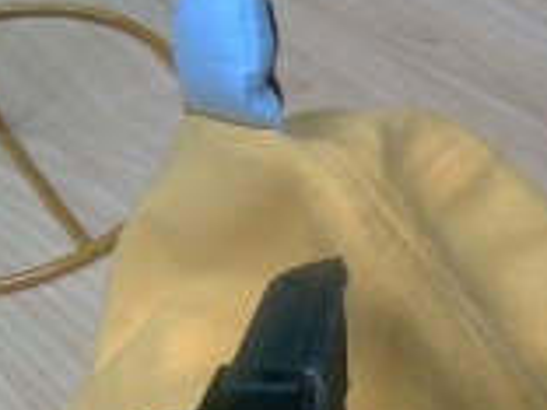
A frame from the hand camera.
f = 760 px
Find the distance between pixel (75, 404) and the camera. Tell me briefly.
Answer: In camera coordinates, pixel (75, 404) has a depth of 23.4cm.
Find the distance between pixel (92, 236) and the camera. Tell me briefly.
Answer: In camera coordinates, pixel (92, 236) has a depth of 30.2cm.
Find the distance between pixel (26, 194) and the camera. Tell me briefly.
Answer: In camera coordinates, pixel (26, 194) has a depth of 31.7cm.
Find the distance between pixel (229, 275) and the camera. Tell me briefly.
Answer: In camera coordinates, pixel (229, 275) has a depth of 18.0cm.
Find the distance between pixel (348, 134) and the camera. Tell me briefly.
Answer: In camera coordinates, pixel (348, 134) has a depth of 14.7cm.
